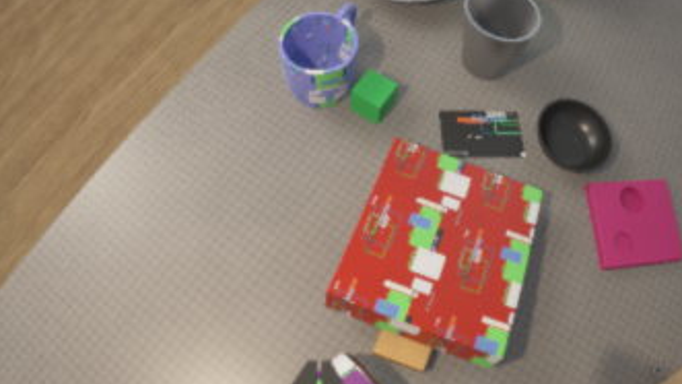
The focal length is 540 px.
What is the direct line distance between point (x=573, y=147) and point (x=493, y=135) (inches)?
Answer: Around 3.5 inches
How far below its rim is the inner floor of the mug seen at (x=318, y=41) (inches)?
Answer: Around 2.6 inches
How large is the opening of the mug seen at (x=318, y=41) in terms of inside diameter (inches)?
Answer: Around 2.7 inches
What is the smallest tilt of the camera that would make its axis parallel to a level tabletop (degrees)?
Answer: Around 67°
